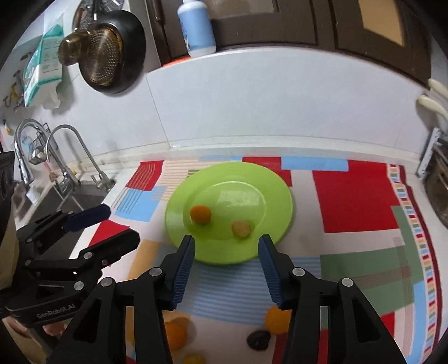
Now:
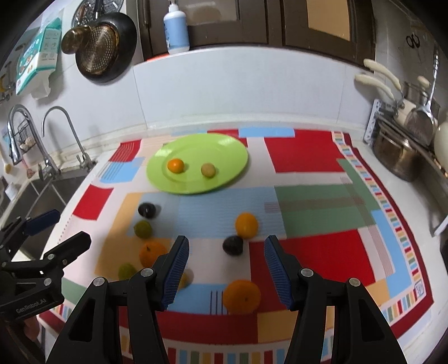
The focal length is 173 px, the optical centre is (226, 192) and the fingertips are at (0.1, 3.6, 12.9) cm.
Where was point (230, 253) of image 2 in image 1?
[254, 348]
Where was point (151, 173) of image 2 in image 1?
[170, 217]
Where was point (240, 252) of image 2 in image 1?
[265, 347]
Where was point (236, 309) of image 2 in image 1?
out of view
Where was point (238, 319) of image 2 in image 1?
out of view
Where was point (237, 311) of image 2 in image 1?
out of view
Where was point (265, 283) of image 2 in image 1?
out of view
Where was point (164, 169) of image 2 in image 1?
[185, 215]
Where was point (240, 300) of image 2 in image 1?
out of view
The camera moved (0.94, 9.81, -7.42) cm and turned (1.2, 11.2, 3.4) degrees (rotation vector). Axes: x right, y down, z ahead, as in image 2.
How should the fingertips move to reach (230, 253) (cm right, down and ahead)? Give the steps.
Match in image 1: (254, 348)
Lens distortion: too large to triangulate
Estimated depth ≈ 20.7 cm
Right of the camera ≈ 0.5 cm
Down from the camera ≈ 7.6 cm
From the fingertips = (right, down, depth) − fingertips = (0.5, 7.6, 20.7) − (0.1, 3.6, 12.9) = (0.4, 4.0, 7.8) cm
Would closing now pinch that exact spot? no
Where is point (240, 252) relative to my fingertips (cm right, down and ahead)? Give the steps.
Match in image 1: (265, 347)
Lens distortion: too large to triangulate
Estimated depth ≈ 20.4 cm
Right of the camera ≈ 1.8 cm
Down from the camera ≈ 7.4 cm
From the fingertips = (right, down, depth) − fingertips = (1.8, 7.4, 20.4) − (0.1, 3.6, 12.9) = (1.7, 3.8, 7.5) cm
Would closing now pinch that exact spot? no
